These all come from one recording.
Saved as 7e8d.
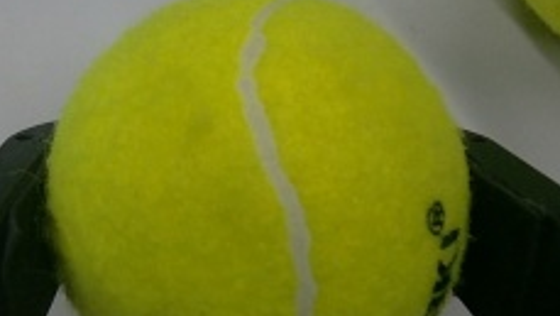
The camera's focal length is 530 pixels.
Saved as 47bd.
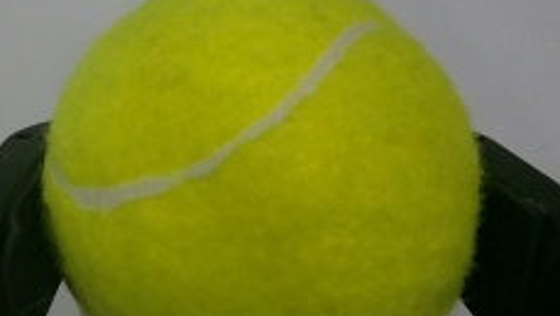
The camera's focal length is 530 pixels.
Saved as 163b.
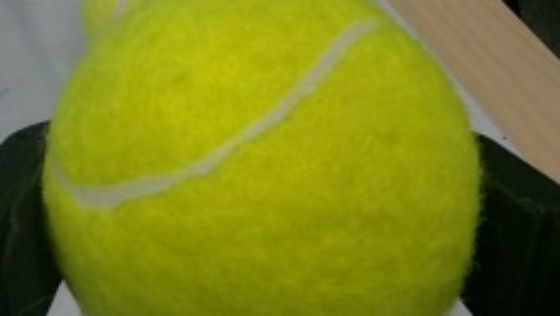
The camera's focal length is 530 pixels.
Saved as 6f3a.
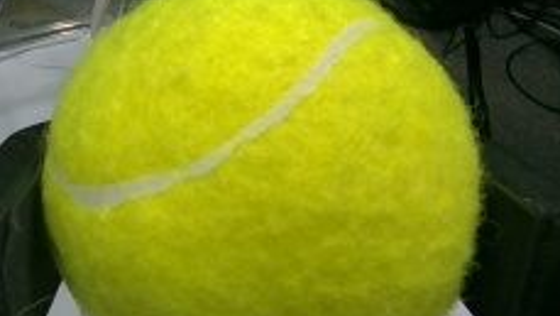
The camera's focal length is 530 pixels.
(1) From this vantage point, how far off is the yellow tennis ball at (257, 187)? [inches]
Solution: 2.4 in
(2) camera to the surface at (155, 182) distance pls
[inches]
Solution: 2.4 in
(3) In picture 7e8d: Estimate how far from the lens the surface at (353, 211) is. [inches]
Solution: 2.5 in
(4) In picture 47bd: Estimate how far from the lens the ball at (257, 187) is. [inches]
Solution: 2.4 in
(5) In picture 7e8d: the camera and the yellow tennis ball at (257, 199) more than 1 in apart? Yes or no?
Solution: yes
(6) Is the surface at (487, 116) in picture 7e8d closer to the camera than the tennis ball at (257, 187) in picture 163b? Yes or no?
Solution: no
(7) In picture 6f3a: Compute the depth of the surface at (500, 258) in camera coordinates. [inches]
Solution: 3.3 in
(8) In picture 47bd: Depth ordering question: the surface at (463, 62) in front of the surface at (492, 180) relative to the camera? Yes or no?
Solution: no
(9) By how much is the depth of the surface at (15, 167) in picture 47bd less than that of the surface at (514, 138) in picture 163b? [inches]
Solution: 12.0 in
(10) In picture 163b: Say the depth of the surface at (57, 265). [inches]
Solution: 3.1 in
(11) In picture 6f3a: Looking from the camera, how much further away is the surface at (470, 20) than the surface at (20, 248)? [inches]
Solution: 62.5 in
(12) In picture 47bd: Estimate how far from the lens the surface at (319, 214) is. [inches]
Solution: 2.4 in
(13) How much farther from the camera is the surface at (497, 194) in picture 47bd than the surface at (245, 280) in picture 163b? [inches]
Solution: 0.9 in
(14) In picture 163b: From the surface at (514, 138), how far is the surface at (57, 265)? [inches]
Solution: 14.0 in
